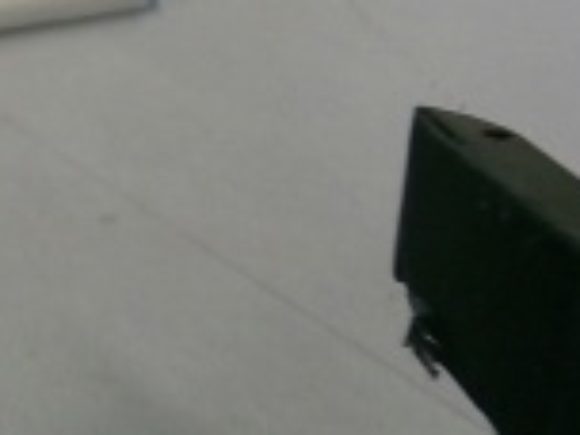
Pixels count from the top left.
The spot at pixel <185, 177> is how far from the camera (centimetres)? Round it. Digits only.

18

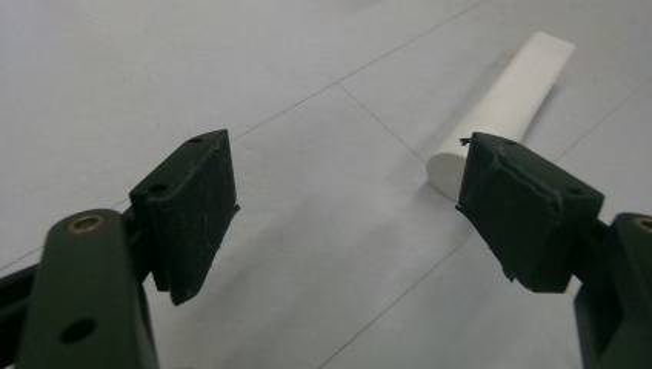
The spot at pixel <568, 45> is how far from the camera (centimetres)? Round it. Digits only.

14

